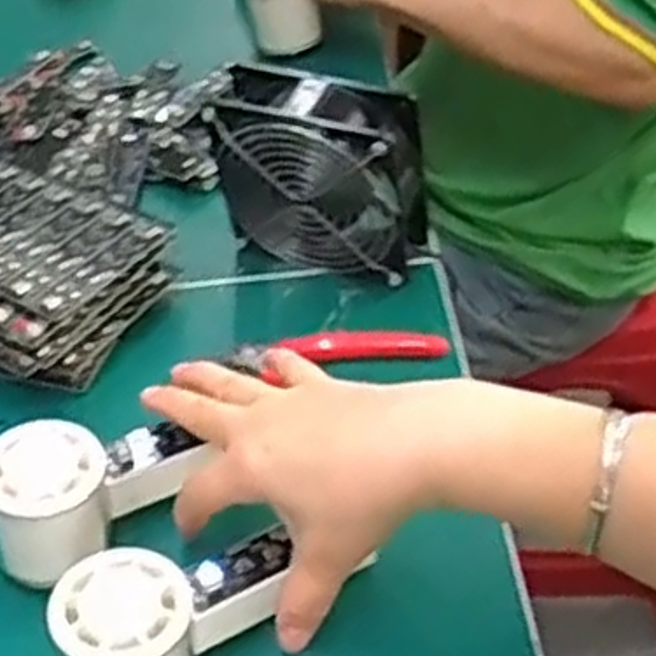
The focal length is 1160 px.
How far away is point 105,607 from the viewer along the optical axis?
0.47 meters

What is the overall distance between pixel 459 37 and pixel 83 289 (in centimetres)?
34.1

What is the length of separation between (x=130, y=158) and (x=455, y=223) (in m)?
0.30

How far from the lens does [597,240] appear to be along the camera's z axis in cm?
95.0

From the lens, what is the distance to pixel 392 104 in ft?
2.06

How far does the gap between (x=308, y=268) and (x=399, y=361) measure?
8.8 centimetres

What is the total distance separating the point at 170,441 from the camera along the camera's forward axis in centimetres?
57.0

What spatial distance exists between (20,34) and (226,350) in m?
0.50

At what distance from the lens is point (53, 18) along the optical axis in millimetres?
1025

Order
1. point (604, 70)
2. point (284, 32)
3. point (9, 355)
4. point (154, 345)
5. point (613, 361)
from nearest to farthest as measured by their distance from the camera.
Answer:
point (9, 355) < point (154, 345) < point (604, 70) < point (284, 32) < point (613, 361)

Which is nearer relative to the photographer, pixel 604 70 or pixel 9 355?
pixel 9 355

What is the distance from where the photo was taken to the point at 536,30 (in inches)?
30.65

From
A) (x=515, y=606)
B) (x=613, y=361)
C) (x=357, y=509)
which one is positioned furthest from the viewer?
(x=613, y=361)

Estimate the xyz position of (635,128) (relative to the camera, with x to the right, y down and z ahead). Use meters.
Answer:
(0.228, -0.148, 0.870)

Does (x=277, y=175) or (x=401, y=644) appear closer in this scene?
(x=401, y=644)

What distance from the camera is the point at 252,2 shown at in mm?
894

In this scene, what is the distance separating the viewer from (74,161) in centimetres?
77.4

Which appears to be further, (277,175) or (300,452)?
(277,175)

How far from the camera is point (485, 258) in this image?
96.8 centimetres

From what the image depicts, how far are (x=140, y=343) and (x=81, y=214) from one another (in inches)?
3.39

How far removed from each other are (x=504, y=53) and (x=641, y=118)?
0.425 feet

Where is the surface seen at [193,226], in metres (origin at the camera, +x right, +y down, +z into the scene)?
(-0.088, -0.066, 0.750)

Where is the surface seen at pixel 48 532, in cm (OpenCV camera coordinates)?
(-13.0, 9.5, 53.4)
